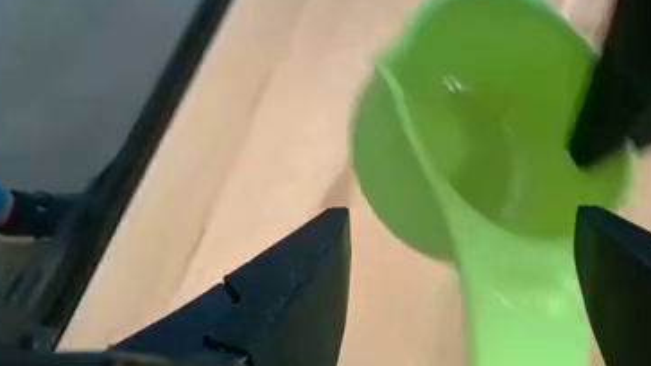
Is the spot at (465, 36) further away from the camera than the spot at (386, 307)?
No
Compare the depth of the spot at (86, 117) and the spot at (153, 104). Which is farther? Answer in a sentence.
The spot at (86, 117) is deeper.
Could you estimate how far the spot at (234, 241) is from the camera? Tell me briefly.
13.9 inches from the camera.
